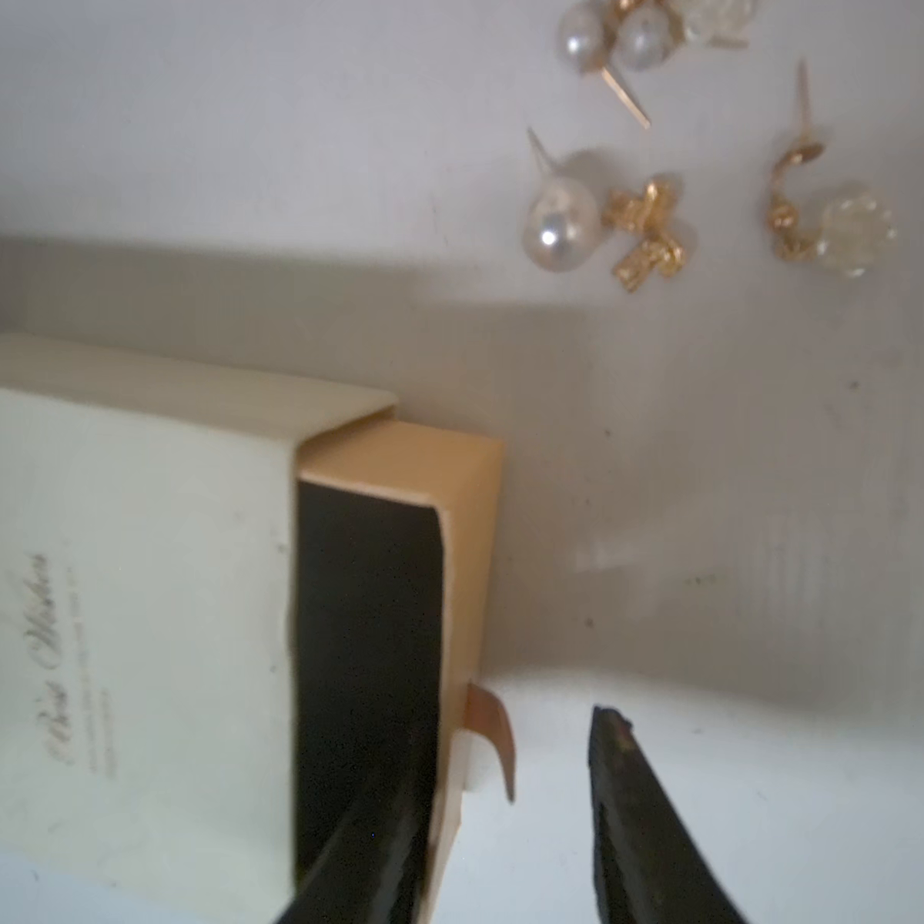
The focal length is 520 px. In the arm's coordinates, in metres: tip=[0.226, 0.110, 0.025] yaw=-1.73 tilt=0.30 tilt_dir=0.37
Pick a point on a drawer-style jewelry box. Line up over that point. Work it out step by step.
Drawer-style jewelry box: pixel (73, 577)
Going straight down, the gripper lands at: (511, 679)
Offset right in the image ~ -0.072 m
Offset up in the image ~ 0.032 m
Image right, in the arm's axes = (cos(yaw), sin(yaw)) = (cos(-1.73), sin(-1.73)) = (-0.159, -0.987)
Image up, in the arm's axes = (-sin(yaw), cos(yaw)) = (0.987, -0.159)
Move = offset right * image right + offset up * image up = -0.072 * (-0.159, -0.987) + 0.032 * (0.987, -0.159) = (0.043, 0.066) m
Target = tip + move = (0.226, 0.110) + (0.043, 0.066) = (0.269, 0.176) m
Length of the move = sqrt(0.043**2 + 0.066**2) = 0.079 m
Lined up before the move (within 0.02 m)? 0.079 >= 0.02, so no
